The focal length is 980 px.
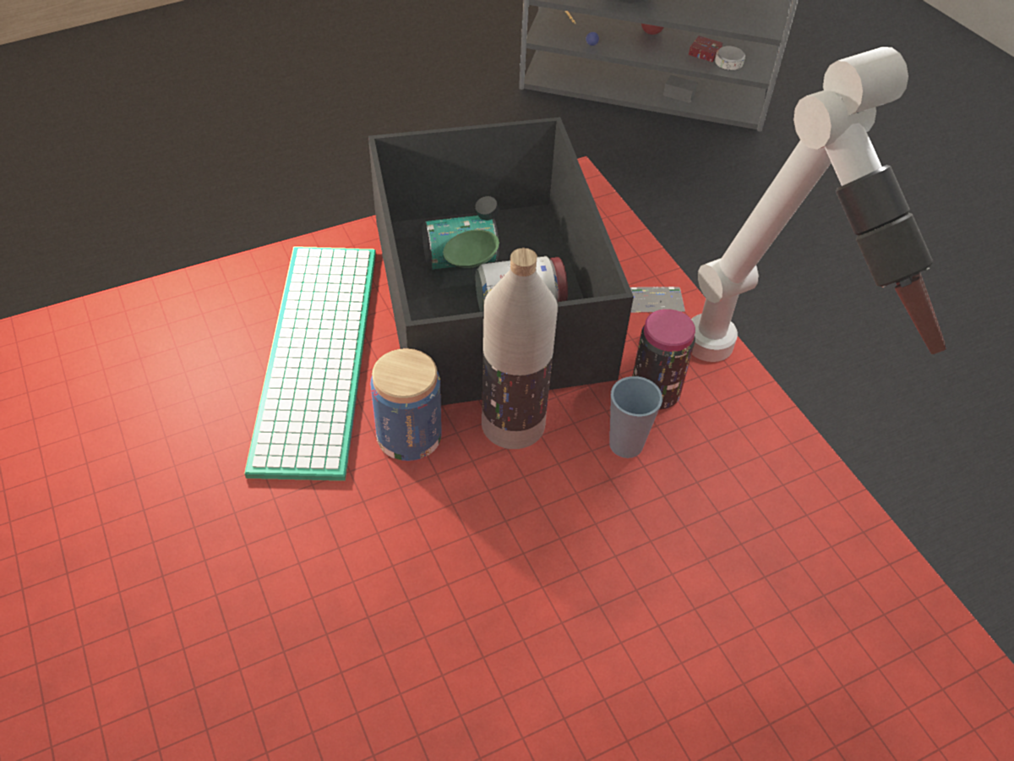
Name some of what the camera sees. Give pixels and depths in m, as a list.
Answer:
- cap [487, 208]: 1.490 m
- cup [631, 425]: 1.251 m

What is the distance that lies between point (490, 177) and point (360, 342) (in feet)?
1.204

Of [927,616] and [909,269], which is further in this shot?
[927,616]

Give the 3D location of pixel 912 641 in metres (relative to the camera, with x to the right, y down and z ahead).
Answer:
(0.482, 0.310, 1.160)

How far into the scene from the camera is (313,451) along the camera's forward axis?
1291mm

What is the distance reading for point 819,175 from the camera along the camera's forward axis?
1.113 metres

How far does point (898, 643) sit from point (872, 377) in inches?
52.59

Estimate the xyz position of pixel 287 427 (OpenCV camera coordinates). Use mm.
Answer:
(-295, 63, 1314)

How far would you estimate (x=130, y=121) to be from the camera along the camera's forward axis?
9.647 feet

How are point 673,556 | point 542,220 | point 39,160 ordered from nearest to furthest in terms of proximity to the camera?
point 673,556
point 542,220
point 39,160

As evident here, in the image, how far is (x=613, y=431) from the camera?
129.0cm

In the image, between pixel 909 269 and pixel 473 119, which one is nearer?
pixel 909 269

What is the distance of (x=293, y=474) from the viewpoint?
1267mm

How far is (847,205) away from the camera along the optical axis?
1.024 m

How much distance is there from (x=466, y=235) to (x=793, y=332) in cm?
127.1

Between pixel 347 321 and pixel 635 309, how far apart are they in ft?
1.435

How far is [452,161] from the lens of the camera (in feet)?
5.041

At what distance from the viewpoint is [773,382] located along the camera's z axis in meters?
1.412
